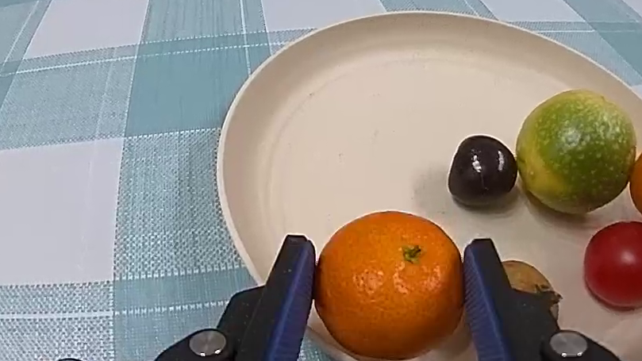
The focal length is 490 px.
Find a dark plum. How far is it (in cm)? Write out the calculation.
Location: (483, 170)
Endpoints: (482, 135), (482, 208)
Size in pixels = 208 − 135 = 73 px
Actual size ≈ 2.7 cm
Distance from the camera = focal length × actual size ÷ size in pixels = 490 × 2.7 ÷ 73 = 18.1 cm
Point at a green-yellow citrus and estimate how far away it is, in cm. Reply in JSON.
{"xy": [577, 150], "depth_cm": 16.1}
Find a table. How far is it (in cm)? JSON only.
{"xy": [5, 182], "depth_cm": 16.2}
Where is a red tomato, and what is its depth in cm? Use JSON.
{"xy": [626, 263], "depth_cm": 14.5}
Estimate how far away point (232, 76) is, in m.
0.233
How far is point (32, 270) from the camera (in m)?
0.137
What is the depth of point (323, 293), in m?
0.116
